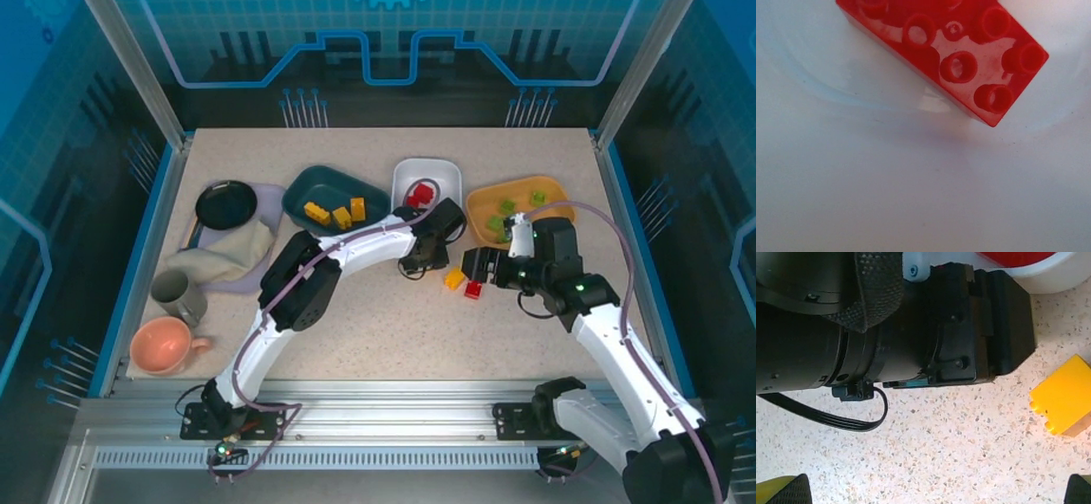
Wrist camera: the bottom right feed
How far should I advance the hand so its fingertips are level with the yellow lego at pixel [1072, 395]? Round it. Reply in plain English.
Roughly 12 centimeters.
Must the end effector translate rightward to align with the yellow lego at pixel [1072, 395]? Yes or no?
yes
